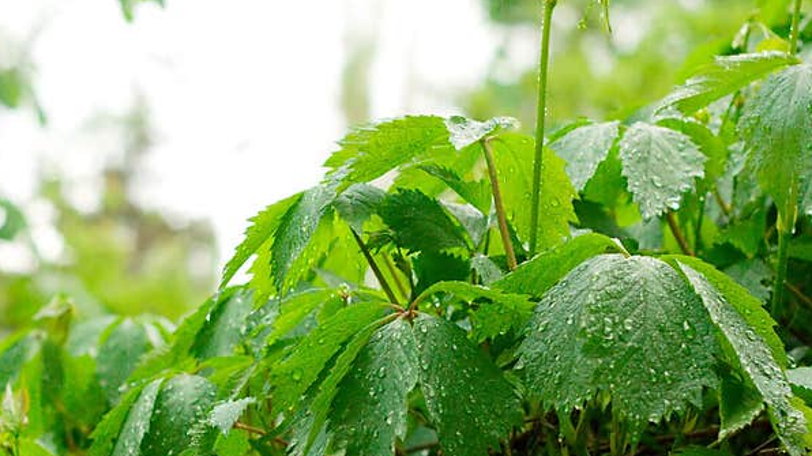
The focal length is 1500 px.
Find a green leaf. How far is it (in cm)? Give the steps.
Pixel: (620, 340)
Opposite edges: (525, 336), (715, 345)
Apparent size = sqrt((715 - 525)^2 + (345 - 336)^2) = 190 px
Physical size ≈ 7.7 cm
Distance = focal length * physical size / apparent size = 1500 * 7.7 / 190 = 60.8 cm
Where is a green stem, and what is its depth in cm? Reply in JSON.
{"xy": [541, 113], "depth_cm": 67.2}
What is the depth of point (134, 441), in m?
0.779
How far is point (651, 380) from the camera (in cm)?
59.7
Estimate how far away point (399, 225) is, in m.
0.710
